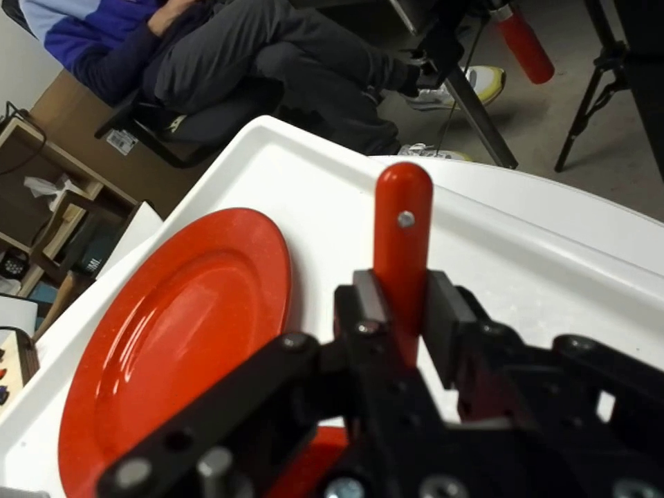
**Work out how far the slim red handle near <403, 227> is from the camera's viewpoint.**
The slim red handle near <403, 227> lies at roughly 15.2 cm from the camera.

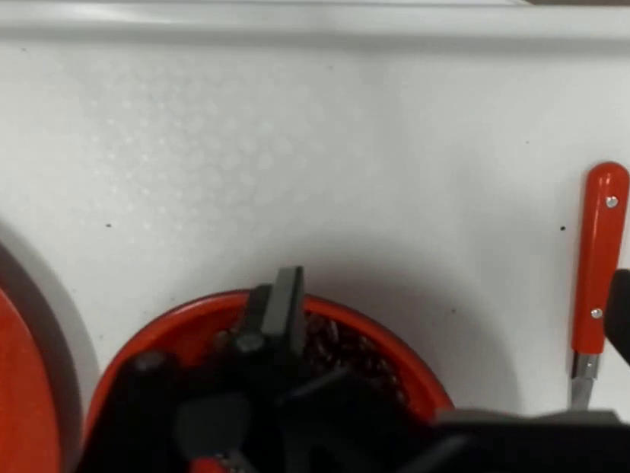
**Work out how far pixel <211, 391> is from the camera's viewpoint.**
Pixel <211, 391> lies at roughly 11.1 cm from the camera.

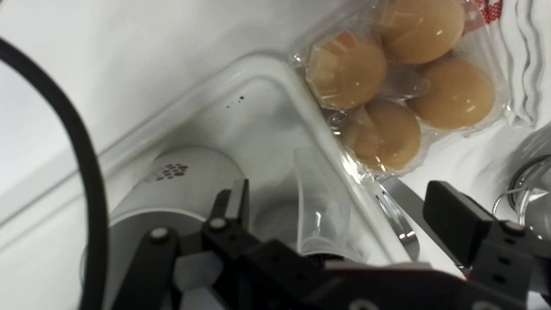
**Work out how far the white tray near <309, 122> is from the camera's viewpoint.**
The white tray near <309, 122> lies at roughly 21.4 cm from the camera.

